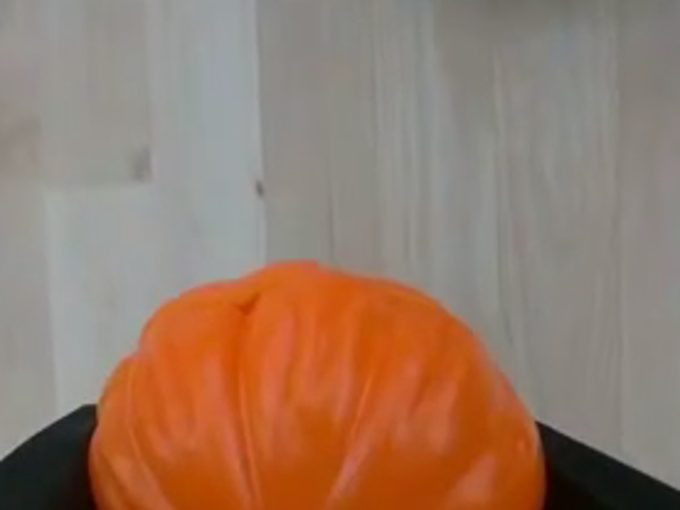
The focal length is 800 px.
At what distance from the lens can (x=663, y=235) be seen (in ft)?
1.08

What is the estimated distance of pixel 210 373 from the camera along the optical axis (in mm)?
78

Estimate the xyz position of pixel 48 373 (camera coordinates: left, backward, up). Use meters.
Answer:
(0.124, -0.324, -0.050)

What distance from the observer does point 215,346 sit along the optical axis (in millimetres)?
80

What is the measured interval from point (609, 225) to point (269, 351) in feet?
0.90

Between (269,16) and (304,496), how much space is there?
28.4 centimetres

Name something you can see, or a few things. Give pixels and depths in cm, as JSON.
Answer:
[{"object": "orange round produce", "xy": [311, 491], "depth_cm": 7.1}]

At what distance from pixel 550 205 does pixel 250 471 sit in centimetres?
27.4

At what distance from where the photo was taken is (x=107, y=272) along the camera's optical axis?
12.80 inches

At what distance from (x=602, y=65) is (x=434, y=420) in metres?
0.28

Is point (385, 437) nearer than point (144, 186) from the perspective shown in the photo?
Yes

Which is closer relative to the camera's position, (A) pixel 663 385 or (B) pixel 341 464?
(B) pixel 341 464

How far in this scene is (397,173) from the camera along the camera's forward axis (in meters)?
0.33

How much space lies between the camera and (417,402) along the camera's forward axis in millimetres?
75

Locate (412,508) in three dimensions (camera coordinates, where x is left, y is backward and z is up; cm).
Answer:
(-0.6, -7.2, -2.3)

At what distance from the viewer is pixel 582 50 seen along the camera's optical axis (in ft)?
1.08

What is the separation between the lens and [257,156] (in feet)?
1.07
